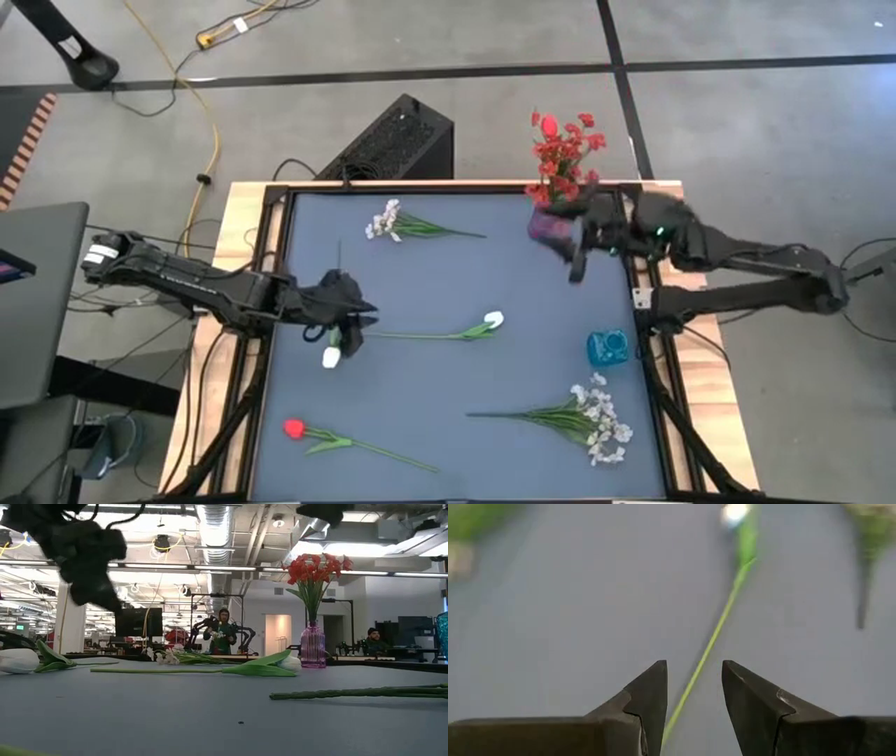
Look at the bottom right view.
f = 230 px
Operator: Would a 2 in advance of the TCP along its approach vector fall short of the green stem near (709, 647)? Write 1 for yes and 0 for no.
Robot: 1
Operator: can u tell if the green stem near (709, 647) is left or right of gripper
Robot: right
